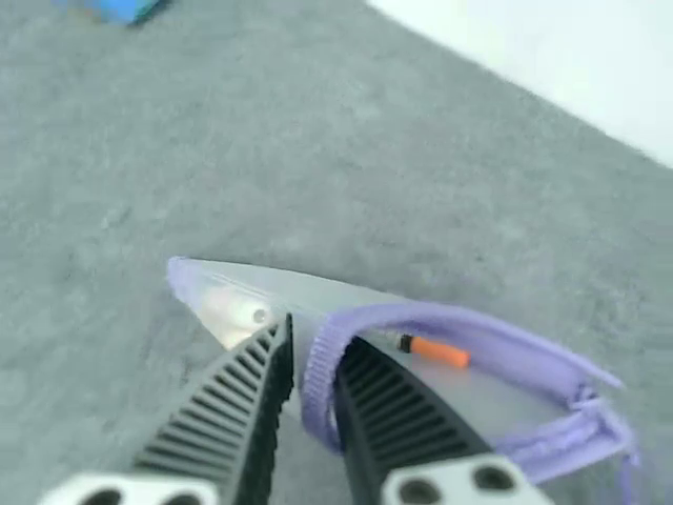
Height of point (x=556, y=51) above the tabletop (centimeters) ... 5.3
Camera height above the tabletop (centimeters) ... 30.9
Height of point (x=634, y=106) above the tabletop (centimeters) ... 4.3
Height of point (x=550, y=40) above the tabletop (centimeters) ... 5.9
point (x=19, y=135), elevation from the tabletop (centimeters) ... 0.0
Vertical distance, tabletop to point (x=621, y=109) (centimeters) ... 3.4
